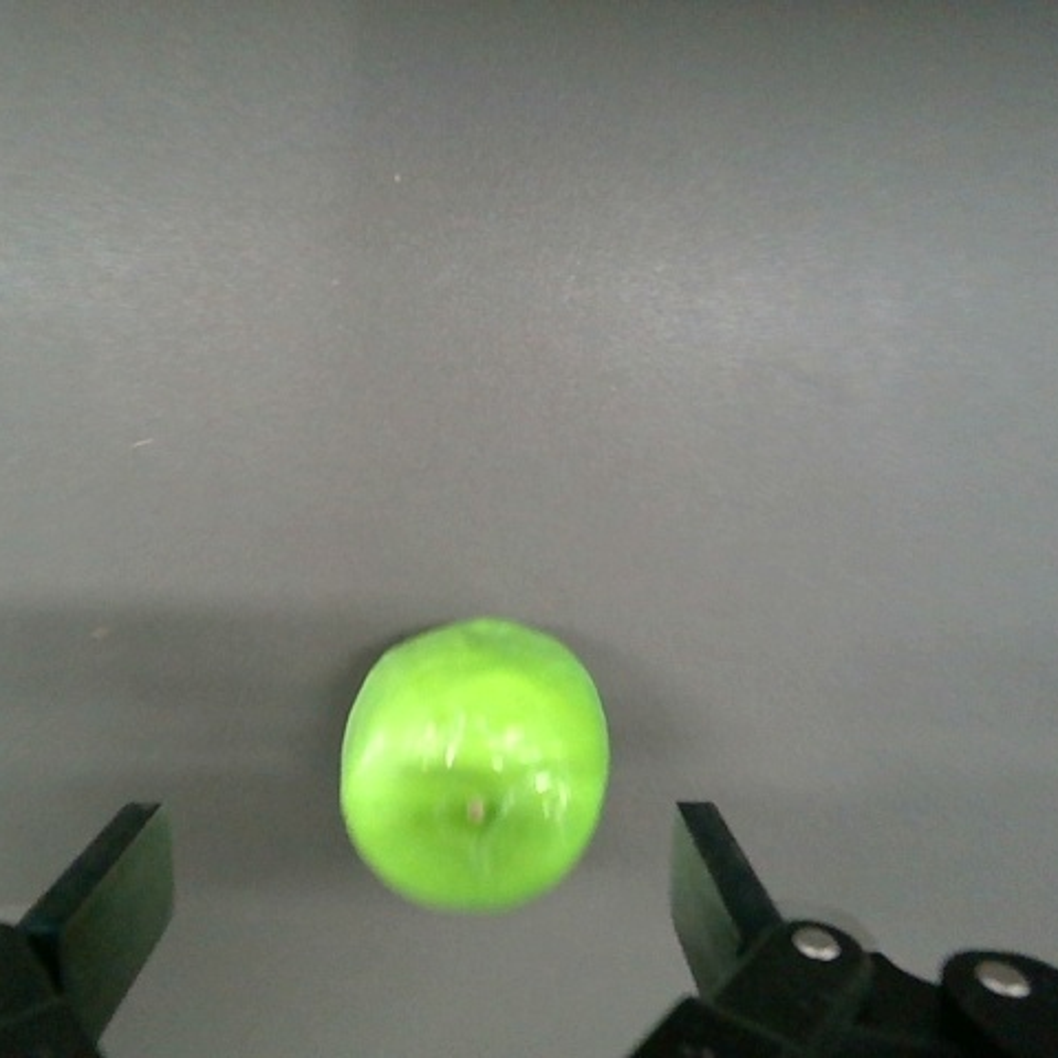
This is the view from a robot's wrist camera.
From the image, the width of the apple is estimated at 6.8 cm.
